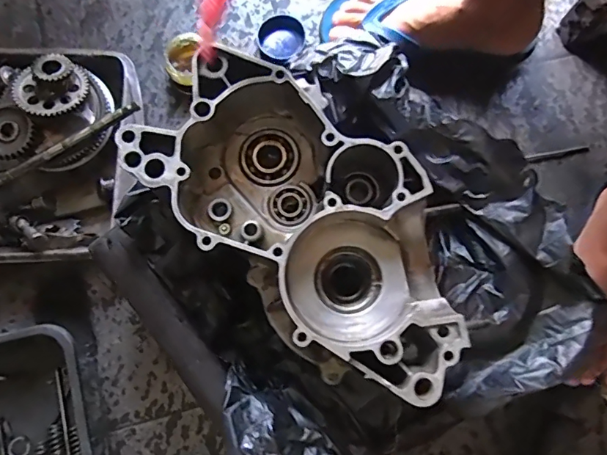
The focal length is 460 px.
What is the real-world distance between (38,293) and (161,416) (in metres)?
0.194

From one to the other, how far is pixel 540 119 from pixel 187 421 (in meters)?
0.548

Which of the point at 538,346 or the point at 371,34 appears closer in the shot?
the point at 538,346

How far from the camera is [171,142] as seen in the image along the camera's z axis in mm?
346

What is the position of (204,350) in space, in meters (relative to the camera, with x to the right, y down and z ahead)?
(-0.081, 0.100, 0.377)

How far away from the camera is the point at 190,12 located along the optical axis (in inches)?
23.66

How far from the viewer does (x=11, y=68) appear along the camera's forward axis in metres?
0.525

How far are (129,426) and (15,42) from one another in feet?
1.601

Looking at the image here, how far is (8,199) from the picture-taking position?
1.757 feet

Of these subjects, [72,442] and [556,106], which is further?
[556,106]

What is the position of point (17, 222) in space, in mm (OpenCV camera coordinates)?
(-312, -5, 505)

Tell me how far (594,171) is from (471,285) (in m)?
0.290

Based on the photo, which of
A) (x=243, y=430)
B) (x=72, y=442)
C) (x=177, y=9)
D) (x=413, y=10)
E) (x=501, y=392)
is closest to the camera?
(x=243, y=430)

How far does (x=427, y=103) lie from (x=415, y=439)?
0.291m

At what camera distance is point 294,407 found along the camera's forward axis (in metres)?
0.374

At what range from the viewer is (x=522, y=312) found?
382 mm

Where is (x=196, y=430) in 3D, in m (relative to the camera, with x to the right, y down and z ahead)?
(-0.116, 0.220, 0.501)

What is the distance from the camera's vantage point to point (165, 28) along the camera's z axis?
0.594m

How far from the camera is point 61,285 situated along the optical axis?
0.520m

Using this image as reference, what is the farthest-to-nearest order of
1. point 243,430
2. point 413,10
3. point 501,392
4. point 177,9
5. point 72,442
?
point 177,9 > point 413,10 > point 72,442 > point 501,392 > point 243,430

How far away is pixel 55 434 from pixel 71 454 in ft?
0.092

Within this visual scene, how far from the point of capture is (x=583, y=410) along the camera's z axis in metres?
0.506

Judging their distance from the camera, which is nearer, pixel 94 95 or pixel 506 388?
pixel 506 388
